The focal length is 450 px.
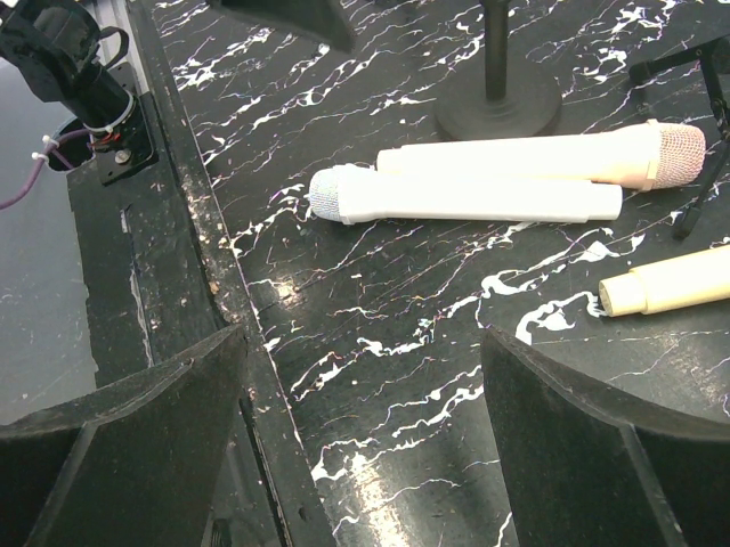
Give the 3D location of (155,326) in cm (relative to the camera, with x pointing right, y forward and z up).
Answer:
(-18.7, 39.7, -4.3)

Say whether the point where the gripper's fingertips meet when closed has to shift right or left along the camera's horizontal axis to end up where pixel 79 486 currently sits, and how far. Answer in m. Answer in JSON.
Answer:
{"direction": "left", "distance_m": 0.039}

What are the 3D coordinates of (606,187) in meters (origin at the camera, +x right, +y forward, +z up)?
(0.172, 0.317, 0.065)

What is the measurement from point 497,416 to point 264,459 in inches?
9.66

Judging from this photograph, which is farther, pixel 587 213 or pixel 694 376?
pixel 587 213

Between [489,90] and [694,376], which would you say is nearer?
[694,376]

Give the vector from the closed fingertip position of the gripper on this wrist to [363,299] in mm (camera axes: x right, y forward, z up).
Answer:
(0, 207, 3)

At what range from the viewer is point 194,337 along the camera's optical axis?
0.383m

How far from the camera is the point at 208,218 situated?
1.464 ft

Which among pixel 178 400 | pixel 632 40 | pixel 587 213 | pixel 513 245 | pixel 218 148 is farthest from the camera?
pixel 218 148

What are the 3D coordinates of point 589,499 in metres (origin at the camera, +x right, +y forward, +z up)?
(0.039, 0.078, -0.039)

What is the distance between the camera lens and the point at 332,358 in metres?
0.341

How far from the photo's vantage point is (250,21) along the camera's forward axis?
26.2 centimetres

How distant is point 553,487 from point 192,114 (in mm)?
532

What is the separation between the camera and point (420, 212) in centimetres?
35.0

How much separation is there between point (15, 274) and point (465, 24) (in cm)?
54.3

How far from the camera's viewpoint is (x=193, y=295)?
0.403 meters

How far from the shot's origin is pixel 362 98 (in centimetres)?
45.0

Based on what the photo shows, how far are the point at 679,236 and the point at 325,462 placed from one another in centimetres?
29.5

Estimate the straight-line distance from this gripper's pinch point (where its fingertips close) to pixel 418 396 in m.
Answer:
0.180

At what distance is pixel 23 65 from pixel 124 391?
0.496 metres

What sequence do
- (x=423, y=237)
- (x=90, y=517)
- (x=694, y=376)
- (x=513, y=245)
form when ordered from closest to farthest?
1. (x=90, y=517)
2. (x=694, y=376)
3. (x=513, y=245)
4. (x=423, y=237)

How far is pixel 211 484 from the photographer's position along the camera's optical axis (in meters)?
0.118

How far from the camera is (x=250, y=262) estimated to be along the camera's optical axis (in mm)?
398

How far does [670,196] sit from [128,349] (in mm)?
456

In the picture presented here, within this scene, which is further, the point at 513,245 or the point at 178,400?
the point at 513,245

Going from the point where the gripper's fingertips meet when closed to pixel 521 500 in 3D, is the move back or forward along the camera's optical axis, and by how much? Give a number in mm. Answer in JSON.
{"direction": "back", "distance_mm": 39}
